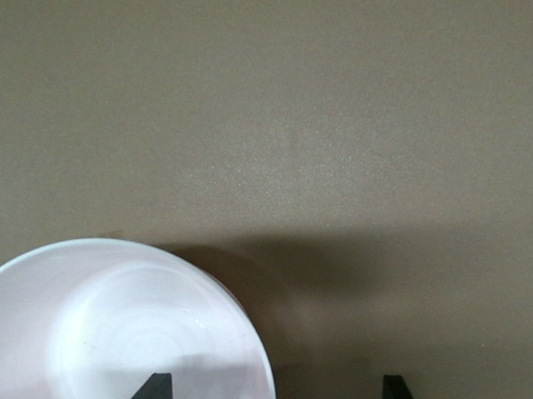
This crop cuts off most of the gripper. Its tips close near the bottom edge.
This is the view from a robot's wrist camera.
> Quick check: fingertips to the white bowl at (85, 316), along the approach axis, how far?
It's 0.5 in.
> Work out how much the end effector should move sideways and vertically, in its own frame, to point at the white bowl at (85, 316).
Shift 3.5 in left and 1.0 in up.
